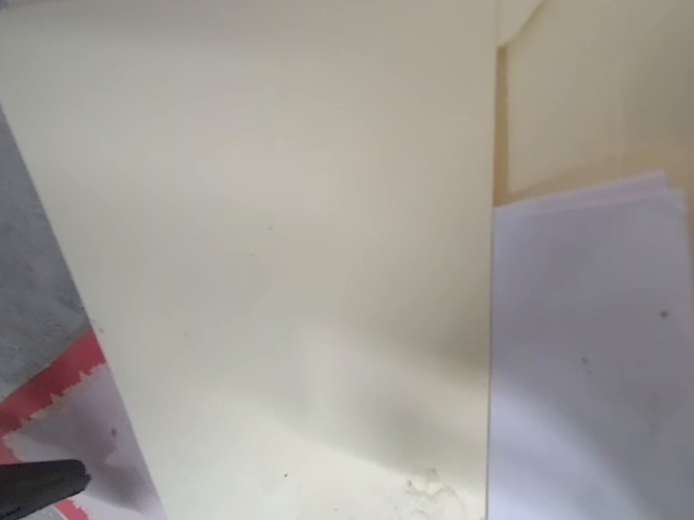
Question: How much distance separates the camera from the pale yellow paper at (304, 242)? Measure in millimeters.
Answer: Close to 108 mm.

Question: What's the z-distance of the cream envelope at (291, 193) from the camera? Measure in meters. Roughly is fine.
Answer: Close to 0.11 m.

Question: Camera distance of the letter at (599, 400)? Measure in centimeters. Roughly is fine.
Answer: Approximately 9 cm.

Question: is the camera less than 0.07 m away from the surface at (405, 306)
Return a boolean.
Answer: False

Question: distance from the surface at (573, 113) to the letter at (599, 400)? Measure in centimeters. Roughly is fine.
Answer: I'd say 5 cm.

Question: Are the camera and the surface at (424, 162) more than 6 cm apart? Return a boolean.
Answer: True

